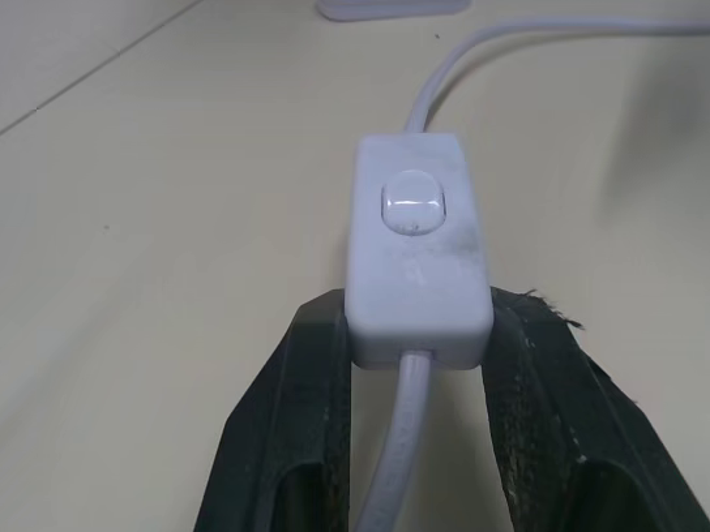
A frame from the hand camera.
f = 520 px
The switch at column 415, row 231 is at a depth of 0.091 m.
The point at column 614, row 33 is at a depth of 0.207 m.
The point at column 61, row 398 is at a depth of 0.131 m.
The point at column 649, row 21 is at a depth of 0.208 m.
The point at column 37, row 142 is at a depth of 0.196 m.
